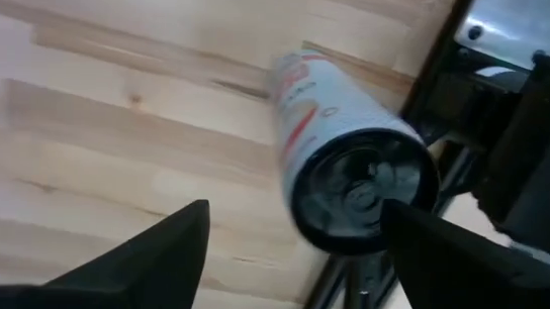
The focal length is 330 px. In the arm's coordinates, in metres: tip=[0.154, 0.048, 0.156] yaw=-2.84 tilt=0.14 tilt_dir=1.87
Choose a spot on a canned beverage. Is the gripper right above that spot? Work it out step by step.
Canned beverage: at (356, 158)
Where the gripper would land: (302, 205)
Gap right in the picture ≈ 0.018 m
Gap up in the picture ≈ 0.015 m
Picture right, in the arm's axes = (cos(yaw), sin(yaw)) = (cos(-2.84), sin(-2.84)) = (-0.955, -0.297)
Picture up, in the arm's axes = (-sin(yaw), cos(yaw)) = (0.297, -0.955)
Move = gap right × picture right + gap up × picture up = 0.018 × (-0.955, -0.297) + 0.015 × (0.297, -0.955) = (-0.013, -0.020) m
New position = tip + move = (0.154, 0.048) + (-0.013, -0.020) = (0.141, 0.028) m
Length of the move = √((-0.013)² + (-0.020)²) = 0.024 m
Lined up (within 0.02 m)? 0.024 ≥ 0.02, so no
